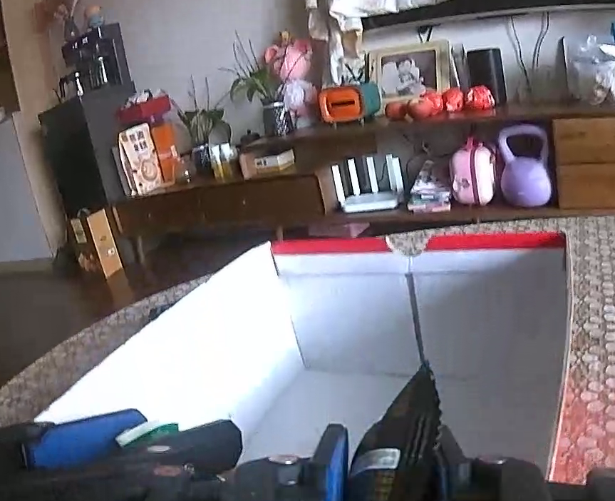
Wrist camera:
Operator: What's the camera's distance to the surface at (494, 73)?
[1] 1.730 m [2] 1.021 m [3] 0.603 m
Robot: 1
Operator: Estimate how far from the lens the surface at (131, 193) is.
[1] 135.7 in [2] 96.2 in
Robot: 2
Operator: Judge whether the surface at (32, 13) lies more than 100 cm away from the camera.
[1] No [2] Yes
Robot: 2
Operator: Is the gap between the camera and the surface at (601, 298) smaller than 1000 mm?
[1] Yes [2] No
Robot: 1
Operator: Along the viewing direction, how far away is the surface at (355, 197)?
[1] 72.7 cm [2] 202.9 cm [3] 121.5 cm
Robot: 2
